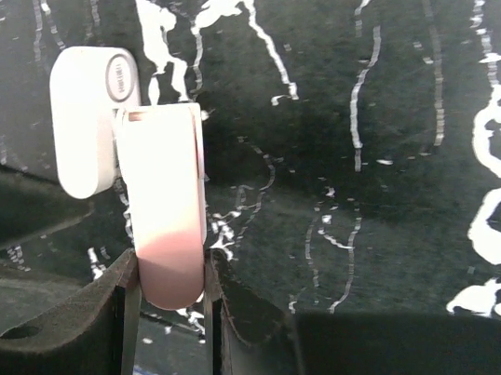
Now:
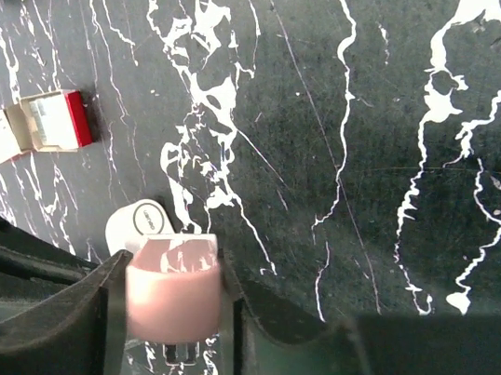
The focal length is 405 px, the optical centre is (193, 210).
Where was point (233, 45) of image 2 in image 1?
out of view
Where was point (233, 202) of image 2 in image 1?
[239, 8]
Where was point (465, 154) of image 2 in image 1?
out of view
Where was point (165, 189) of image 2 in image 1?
[130, 19]
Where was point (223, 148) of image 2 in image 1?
out of view
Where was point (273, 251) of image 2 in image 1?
[295, 66]
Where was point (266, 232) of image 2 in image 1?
[288, 39]
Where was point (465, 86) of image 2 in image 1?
out of view
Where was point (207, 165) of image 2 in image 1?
out of view
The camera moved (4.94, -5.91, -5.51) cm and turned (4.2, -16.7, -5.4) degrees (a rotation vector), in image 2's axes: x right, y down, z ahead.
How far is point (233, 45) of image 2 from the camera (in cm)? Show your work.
Same point in image 1: out of view, so can't triangulate
Depth ~ 16.8 cm
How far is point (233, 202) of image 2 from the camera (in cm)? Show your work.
Same point in image 1: (239, 8)
Lens distortion: small
Corrected for the turn = (239, 8) rotated by (-4.2, 16.7, 5.4) degrees = (382, 40)
Shift in y = 40 - 202 = -162 px
Pixels from centre = 40 - 210 = -170 px
Depth = (focal length * move down - pixels from centre * move ahead) / shift = (405 * (-5.91) - (-170) * (-5.51)) / (-162) = (-2393.55 - 936.7) / (-162) = -3330.25 / (-162) = 20.6 cm
